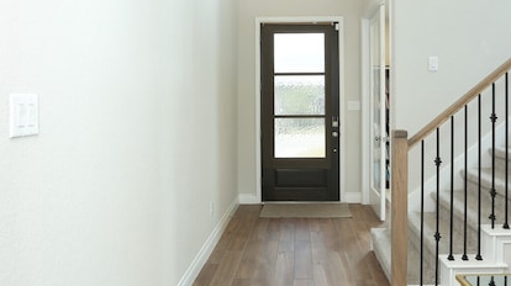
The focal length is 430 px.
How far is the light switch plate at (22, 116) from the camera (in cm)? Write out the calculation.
Edge pixels: (23, 93), (23, 137)
Actual size ~ 11.4 cm
Size in the image = 137 - 93 = 44 px
Depth = focal length * actual size / size in the image = 430 * 11.4 / 44 = 111.4 cm
